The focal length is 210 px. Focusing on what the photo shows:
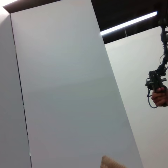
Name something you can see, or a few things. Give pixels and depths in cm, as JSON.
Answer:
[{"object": "ceiling strip light", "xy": [129, 23], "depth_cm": 431.3}]

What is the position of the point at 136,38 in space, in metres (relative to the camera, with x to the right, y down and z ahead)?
(0.803, -0.699, 3.313)

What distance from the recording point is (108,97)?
2.909 feet

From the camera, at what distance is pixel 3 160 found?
720 mm

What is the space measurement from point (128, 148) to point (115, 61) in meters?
2.504

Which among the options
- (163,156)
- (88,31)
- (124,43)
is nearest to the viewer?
(88,31)

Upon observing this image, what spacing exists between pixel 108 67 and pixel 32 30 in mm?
412

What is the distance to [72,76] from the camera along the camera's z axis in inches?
36.88

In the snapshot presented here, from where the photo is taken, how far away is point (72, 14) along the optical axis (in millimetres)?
1020

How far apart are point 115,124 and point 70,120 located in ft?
0.610

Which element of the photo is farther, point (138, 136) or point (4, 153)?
point (138, 136)

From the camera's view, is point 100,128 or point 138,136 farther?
point 138,136

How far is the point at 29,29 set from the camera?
1.035m

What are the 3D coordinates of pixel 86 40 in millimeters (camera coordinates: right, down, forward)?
(12, -199, 972)

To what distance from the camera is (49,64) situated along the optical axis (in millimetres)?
970

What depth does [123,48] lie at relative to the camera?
3.300 metres

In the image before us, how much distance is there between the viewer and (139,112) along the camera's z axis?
2.856 meters

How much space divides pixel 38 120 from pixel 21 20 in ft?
1.675
